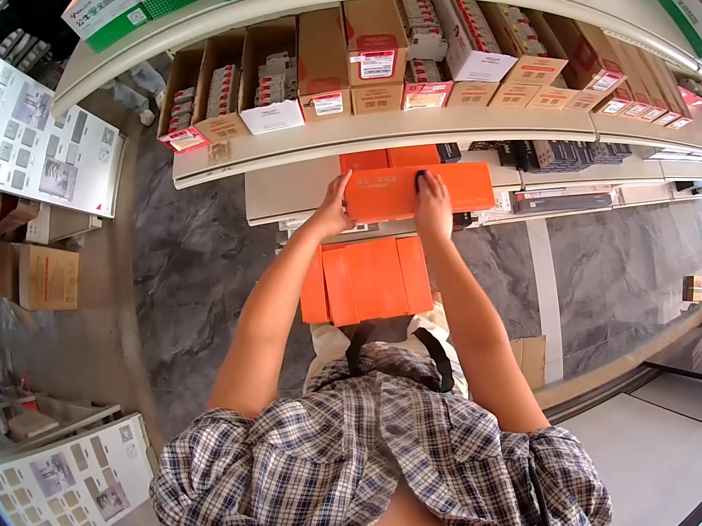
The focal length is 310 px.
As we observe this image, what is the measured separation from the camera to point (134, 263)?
151.7 centimetres

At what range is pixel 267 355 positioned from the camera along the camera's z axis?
36.2 cm

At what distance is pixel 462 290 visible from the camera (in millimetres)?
425

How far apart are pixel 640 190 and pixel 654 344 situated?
1.097 metres

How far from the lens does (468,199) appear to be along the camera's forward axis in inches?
23.53

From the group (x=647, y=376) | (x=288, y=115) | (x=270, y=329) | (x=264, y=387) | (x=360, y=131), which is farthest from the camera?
(x=647, y=376)

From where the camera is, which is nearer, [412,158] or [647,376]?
[412,158]

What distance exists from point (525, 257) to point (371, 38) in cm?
143.3

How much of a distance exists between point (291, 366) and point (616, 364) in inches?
77.05

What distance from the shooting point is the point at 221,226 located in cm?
151.7

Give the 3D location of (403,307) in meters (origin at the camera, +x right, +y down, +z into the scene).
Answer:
(0.212, 0.182, 1.230)

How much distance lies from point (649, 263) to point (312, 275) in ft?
7.442

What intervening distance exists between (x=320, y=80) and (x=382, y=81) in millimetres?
96

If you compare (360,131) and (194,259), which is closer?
(360,131)

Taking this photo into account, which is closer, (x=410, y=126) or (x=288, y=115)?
(x=288, y=115)

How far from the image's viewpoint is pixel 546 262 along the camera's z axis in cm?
141.0

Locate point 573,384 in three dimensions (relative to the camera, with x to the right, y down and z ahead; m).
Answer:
(1.251, 0.731, 1.331)

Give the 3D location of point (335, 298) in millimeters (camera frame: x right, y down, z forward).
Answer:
(-62, 144, 1247)

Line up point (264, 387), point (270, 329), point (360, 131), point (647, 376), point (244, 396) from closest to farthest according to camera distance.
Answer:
point (244, 396), point (264, 387), point (270, 329), point (360, 131), point (647, 376)

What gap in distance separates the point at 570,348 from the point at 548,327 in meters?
0.239

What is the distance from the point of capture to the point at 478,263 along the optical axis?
4.722 ft

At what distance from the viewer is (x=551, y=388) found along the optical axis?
1370mm

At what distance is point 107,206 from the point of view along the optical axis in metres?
1.561
